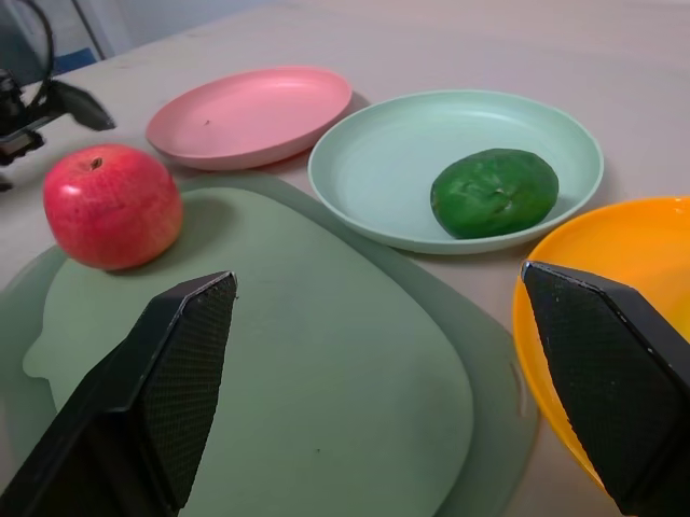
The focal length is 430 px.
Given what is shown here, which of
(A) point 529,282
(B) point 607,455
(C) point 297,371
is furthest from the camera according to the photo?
(C) point 297,371

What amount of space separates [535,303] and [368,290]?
0.142 metres

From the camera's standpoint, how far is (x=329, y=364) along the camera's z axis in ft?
0.677

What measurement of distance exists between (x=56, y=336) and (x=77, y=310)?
0.019 meters

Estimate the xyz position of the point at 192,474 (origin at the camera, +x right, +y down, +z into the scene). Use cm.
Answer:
(-2.5, 3.7, 7.3)

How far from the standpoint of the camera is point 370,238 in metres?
0.268

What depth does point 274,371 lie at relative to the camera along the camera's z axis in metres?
0.208

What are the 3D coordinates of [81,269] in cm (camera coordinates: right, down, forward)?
(-17.1, 0.8, 28.3)

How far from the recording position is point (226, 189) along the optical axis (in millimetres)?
331

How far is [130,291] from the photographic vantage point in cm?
26.1

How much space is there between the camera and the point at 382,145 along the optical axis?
0.345 meters

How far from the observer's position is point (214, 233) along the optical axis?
295 mm

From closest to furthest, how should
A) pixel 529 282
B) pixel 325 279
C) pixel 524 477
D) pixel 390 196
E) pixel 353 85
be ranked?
pixel 529 282 < pixel 524 477 < pixel 325 279 < pixel 390 196 < pixel 353 85

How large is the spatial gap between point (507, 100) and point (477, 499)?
11.47 inches

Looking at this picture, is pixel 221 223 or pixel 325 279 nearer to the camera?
pixel 325 279

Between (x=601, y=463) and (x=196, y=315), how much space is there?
0.076m

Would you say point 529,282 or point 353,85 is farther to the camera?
point 353,85

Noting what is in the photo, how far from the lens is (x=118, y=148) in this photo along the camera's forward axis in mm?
263

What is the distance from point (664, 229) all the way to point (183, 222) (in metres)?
0.295

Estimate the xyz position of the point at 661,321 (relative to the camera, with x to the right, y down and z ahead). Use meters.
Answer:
(0.051, 0.010, 0.067)

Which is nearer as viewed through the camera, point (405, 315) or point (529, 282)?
point (529, 282)

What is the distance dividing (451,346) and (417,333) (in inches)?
0.69

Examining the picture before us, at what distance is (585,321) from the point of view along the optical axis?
7.7 cm
